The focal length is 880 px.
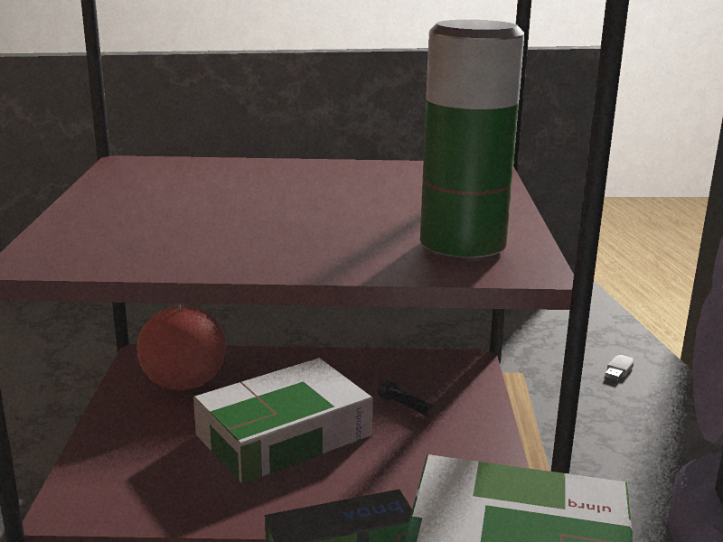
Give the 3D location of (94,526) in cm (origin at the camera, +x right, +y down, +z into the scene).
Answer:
(-17.1, 16.3, 56.1)

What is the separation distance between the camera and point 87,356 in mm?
797

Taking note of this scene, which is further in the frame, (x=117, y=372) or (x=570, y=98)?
(x=570, y=98)

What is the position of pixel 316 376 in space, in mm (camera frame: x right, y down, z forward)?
(-34, 81, 676)

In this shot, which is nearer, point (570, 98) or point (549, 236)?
point (549, 236)

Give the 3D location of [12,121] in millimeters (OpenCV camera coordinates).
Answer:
(-337, -145, 847)

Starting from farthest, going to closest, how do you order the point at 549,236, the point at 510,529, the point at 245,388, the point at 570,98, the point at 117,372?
the point at 570,98
the point at 117,372
the point at 245,388
the point at 549,236
the point at 510,529

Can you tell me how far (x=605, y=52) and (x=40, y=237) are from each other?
0.35 m

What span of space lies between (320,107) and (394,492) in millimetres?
517

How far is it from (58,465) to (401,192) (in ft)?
1.03

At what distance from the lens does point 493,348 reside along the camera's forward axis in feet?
2.58

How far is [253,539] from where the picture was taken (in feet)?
1.81

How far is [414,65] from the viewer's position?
89.9 cm

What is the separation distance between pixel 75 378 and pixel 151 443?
14.9cm

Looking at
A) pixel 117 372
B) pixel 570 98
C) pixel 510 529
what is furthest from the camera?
pixel 570 98

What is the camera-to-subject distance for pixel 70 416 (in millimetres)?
703

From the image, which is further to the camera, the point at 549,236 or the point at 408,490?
the point at 408,490

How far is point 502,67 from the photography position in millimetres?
475

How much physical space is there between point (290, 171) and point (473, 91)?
9.64 inches

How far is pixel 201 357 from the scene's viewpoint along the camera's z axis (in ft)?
2.26

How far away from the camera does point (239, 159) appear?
722 millimetres

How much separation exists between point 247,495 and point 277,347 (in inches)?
8.50

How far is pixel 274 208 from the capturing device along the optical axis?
607 millimetres
